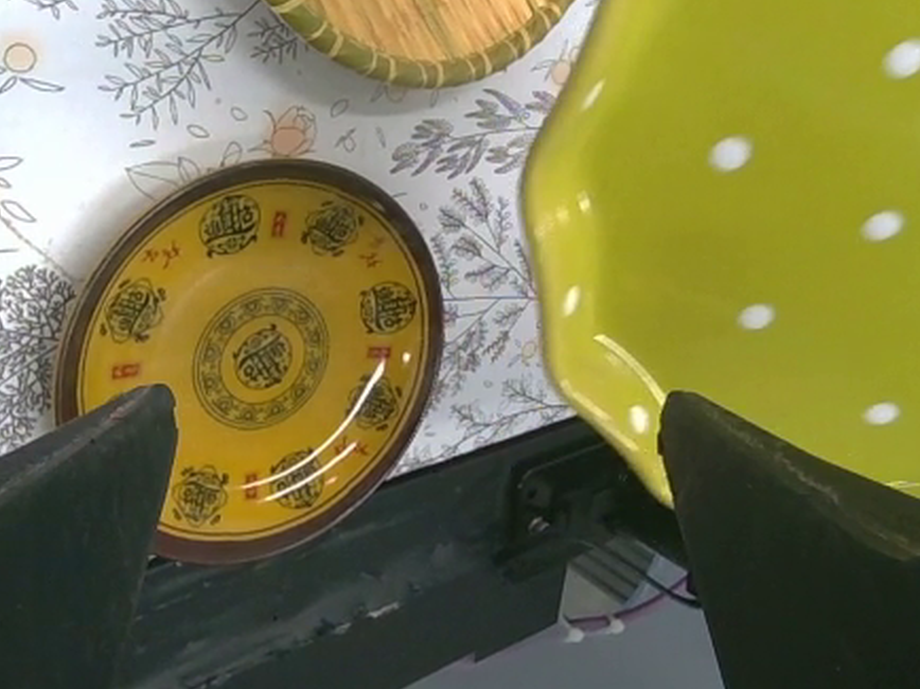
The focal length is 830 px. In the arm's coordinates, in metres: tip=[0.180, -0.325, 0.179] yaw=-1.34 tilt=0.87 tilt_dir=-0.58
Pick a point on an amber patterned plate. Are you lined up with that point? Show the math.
Amber patterned plate: at (274, 293)
Going straight down, the gripper lands at: (117, 256)
Gap right in the image ~ 0.059 m
Gap up in the image ~ -0.025 m
Image right, in the arm's axes = (cos(yaw), sin(yaw)) = (cos(-1.34), sin(-1.34)) = (0.229, -0.973)
Image up, in the arm's axes = (-sin(yaw), cos(yaw)) = (0.973, 0.229)
Move = gap right * image right + gap up * image up = 0.059 * (0.229, -0.973) + (-0.025) * (0.973, 0.229) = (-0.011, -0.063) m
Target = tip + move = (0.180, -0.325) + (-0.011, -0.063) = (0.169, -0.388) m
Length of the move = sqrt((-0.011)**2 + (-0.063)**2) = 0.064 m
Lined up (within 0.02 m)? 0.064 >= 0.02, so no
